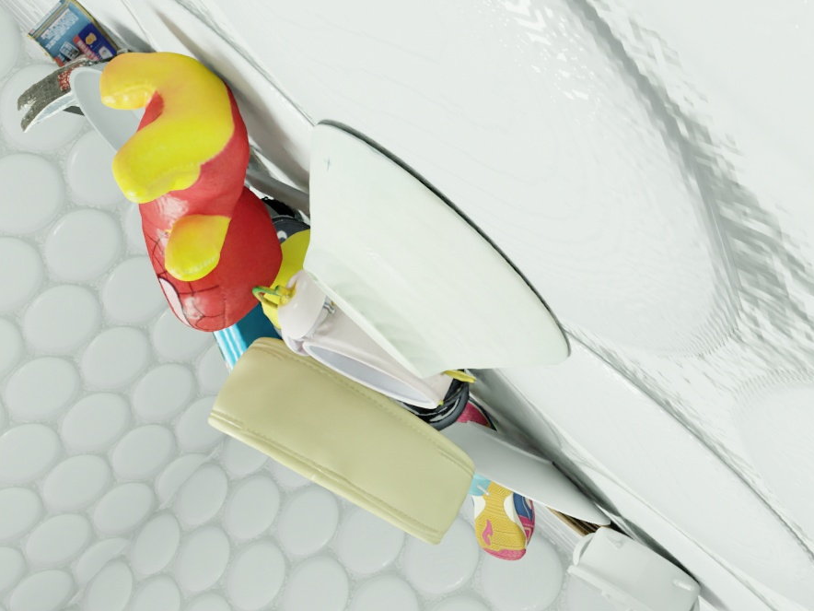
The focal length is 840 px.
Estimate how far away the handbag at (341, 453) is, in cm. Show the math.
Edges: (229, 373), (465, 500)
Physical size across the view ≈ 22.7 cm
Size in the image = √((465 − 229)² + (500 − 373)²) = 268 px
Depth = focal length × physical size ÷ size in the image = 840 × 22.7 ÷ 268 = 71.1 cm
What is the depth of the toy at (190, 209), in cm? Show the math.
Edges: (150, 53), (231, 326)
Physical size across the view ≈ 19.9 cm
Size in the image = √((231 − 150)² + (326 − 53)²) = 285 px
Depth = focal length × physical size ÷ size in the image = 840 × 19.9 ÷ 285 = 58.7 cm
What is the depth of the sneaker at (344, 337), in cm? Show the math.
Edges: (274, 225), (488, 420)
Physical size across the view ≈ 24.7 cm
Size in the image = √((488 − 274)² + (420 − 225)²) = 290 px
Depth = focal length × physical size ÷ size in the image = 840 × 24.7 ÷ 290 = 71.5 cm
